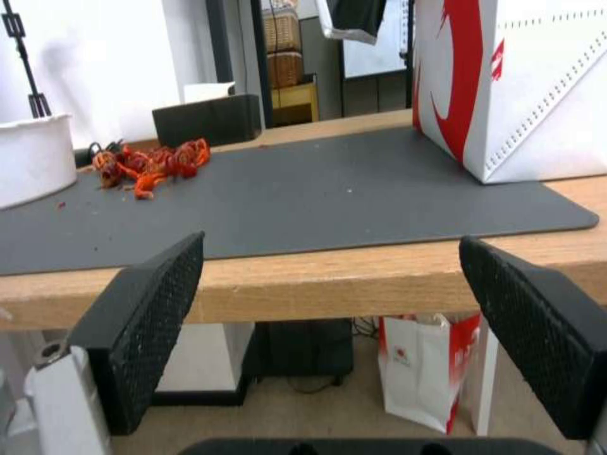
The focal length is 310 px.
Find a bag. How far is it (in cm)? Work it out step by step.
Position in the image: (424, 351)
Edges: (380, 370), (465, 373)
Apparent size = √((465 − 380)² + (373 − 370)²) = 85 px
True size ≈ 25.0 cm
Depth = focal length × true size ÷ apparent size = 310 × 25.0 ÷ 85 = 91.2 cm
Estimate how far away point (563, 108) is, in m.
0.247
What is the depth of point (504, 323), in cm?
9.5
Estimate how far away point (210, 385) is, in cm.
113.3
